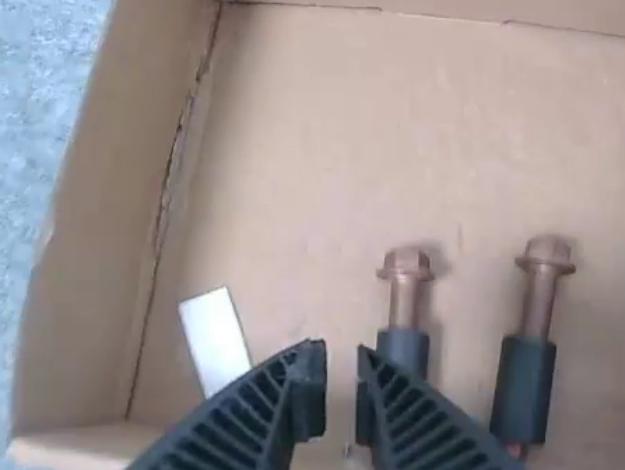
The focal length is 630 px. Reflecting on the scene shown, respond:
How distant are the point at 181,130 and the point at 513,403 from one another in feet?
0.50

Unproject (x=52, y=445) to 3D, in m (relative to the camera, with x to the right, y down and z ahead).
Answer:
(-0.064, 0.053, 0.164)

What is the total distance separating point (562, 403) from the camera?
20.6 centimetres

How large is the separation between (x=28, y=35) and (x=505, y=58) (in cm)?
19.1

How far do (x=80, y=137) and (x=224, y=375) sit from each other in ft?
0.30

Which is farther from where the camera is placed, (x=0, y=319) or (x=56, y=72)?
(x=56, y=72)

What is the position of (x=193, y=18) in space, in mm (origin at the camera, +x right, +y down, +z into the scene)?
(-43, -79, 240)

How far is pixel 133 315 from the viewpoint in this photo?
0.732 feet

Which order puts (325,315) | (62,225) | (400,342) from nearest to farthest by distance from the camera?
(62,225) → (400,342) → (325,315)

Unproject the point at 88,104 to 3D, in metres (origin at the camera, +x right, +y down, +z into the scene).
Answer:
(-0.062, -0.037, 0.187)

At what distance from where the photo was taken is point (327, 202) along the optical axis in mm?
235

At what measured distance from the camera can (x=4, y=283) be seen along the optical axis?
24.4 centimetres

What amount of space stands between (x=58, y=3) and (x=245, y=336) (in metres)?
0.16

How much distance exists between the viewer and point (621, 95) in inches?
9.13

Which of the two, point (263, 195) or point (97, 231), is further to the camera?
point (263, 195)

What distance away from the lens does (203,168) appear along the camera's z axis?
243 millimetres

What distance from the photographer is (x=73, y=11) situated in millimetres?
272

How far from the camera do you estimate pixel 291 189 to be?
0.24 m

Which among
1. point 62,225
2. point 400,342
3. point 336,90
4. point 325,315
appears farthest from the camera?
point 336,90

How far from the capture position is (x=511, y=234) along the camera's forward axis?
223mm

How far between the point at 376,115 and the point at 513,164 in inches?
2.17

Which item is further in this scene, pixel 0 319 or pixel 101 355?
pixel 0 319

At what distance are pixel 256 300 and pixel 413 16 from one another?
5.03 inches
